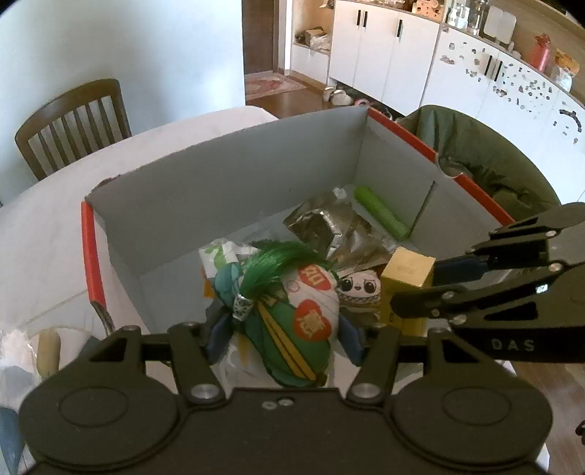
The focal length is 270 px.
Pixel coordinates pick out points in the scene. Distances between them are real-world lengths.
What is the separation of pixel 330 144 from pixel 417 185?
0.096 m

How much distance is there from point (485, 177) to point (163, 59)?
1145 mm

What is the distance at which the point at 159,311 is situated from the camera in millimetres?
223

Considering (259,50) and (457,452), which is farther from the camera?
(259,50)

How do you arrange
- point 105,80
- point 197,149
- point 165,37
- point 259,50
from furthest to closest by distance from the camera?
point 259,50 > point 165,37 > point 105,80 > point 197,149

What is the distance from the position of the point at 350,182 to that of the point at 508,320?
26.8 cm

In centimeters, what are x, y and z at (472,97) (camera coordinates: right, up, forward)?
(110.5, 90.9, 116.2)

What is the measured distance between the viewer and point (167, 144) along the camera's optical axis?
0.379 metres

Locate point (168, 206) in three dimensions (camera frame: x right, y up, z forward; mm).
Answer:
(-100, 35, 211)

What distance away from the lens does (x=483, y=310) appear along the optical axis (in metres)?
0.095

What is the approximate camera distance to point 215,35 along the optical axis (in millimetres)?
838

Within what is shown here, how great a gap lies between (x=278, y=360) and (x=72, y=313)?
234mm

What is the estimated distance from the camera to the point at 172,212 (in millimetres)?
217

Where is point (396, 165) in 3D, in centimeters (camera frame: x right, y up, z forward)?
(11.0, 8.4, 25.2)

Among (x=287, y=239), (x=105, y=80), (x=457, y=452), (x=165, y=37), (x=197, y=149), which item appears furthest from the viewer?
(x=165, y=37)

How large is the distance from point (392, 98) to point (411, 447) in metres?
2.156

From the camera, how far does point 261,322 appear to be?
0.135 metres

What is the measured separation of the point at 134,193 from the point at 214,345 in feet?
0.473

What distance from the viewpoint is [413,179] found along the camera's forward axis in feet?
0.789

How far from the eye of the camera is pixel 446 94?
130.5 cm

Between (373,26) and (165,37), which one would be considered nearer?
(165,37)

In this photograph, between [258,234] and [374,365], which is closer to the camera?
[374,365]

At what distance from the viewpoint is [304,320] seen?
0.436 ft
